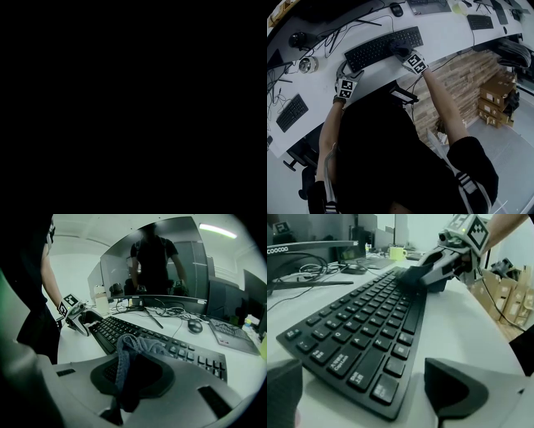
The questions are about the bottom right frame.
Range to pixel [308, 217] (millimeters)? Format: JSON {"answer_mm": 150}
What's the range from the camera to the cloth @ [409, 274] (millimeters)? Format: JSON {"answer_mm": 252}
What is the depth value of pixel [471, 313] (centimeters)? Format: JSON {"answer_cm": 24.6}
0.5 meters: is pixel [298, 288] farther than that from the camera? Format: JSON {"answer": false}
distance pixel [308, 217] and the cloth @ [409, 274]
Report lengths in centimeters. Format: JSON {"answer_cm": 25.1}
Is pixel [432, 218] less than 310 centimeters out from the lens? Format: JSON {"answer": true}
